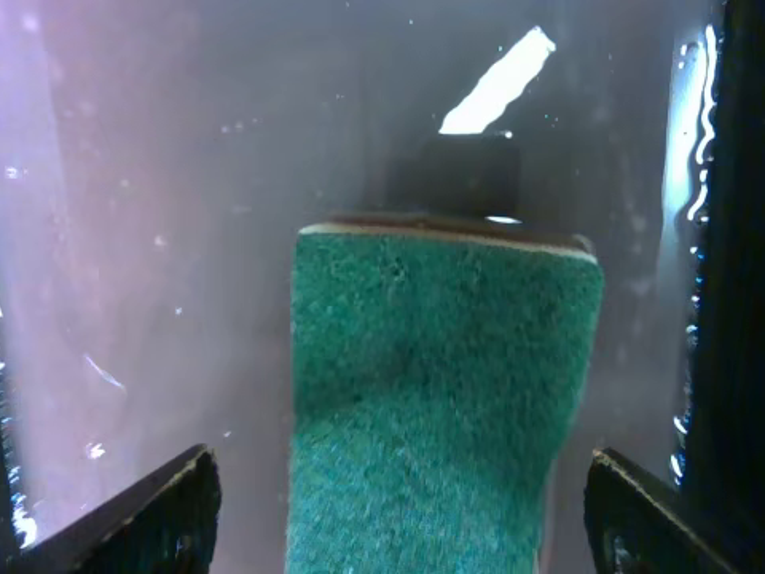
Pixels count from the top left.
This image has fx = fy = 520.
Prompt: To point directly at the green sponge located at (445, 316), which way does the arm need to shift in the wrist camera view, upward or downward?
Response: The answer is up.

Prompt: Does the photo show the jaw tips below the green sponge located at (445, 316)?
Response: Yes.

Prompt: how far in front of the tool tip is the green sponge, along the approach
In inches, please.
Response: Roughly 0.4 inches ahead of the tips.

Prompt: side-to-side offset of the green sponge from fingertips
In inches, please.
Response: It comes to 0.3 inches to the right.

